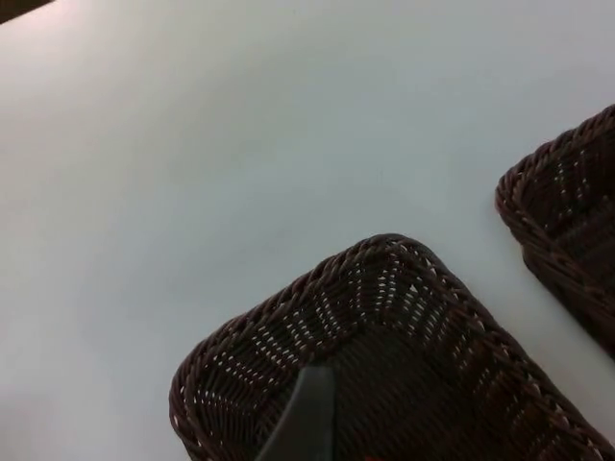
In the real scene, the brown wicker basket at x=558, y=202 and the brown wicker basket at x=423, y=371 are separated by 16 cm, point to point.
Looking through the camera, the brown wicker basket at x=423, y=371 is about 40 cm away.
